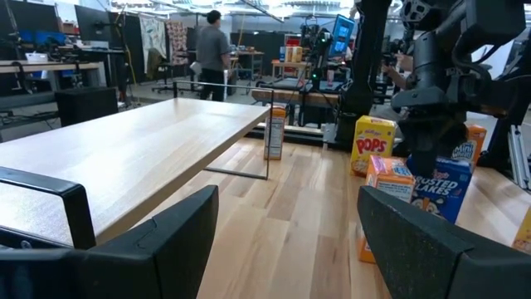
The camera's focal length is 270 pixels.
### Advance the TCP 10 centimetres along its approach direction: would it remain short of the blue cereal box seen at [440, 191]? Write 1 for yes and 0 for no.
1

### Forward gap along the gripper's pointing direction between gripper tips and the orange box seen at [390, 177]?
17.5 centimetres

### Is the orange box seen at [390, 177] to the gripper's left or to its right?
right

